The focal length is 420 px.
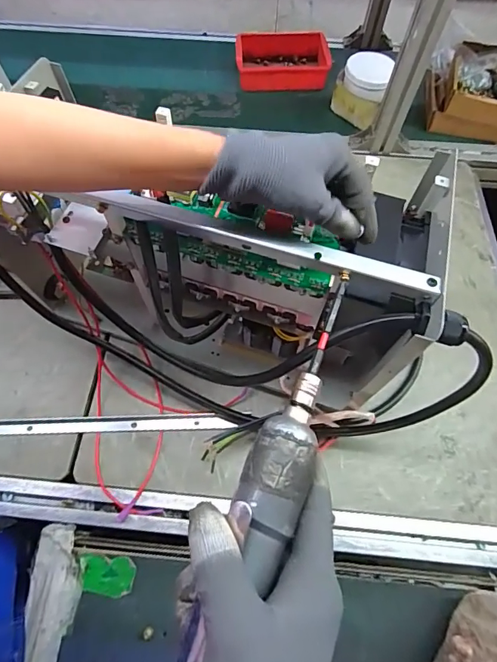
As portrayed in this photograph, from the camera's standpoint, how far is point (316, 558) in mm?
267

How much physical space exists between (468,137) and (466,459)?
23.46 inches

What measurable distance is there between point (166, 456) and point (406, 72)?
0.670 m

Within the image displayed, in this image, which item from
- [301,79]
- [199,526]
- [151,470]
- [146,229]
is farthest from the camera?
[301,79]

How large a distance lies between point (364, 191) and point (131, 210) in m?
0.199

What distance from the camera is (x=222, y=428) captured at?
584 mm

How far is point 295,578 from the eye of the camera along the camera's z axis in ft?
0.851

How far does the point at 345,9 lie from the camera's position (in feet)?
2.986

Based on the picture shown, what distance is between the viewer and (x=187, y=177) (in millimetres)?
290

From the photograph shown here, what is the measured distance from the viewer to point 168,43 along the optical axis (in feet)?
2.899

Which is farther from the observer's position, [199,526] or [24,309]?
[24,309]

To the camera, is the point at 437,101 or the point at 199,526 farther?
the point at 437,101

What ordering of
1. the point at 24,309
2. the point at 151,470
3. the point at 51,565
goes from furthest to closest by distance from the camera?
the point at 24,309 → the point at 151,470 → the point at 51,565

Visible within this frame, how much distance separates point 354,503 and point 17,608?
39.8 cm

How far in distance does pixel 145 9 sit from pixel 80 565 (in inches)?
45.95

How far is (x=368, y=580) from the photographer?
1.732ft

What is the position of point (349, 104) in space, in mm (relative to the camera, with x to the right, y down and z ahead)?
(204, -462, 757)

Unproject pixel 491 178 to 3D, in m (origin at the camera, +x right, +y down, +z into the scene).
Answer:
(0.504, -0.323, 0.814)

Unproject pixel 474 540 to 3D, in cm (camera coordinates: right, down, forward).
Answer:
(26.6, 23.2, 56.0)

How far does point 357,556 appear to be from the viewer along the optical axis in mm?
553

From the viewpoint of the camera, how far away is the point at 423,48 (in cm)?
54.9

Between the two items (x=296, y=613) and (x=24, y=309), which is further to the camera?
(x=24, y=309)

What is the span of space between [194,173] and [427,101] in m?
0.738
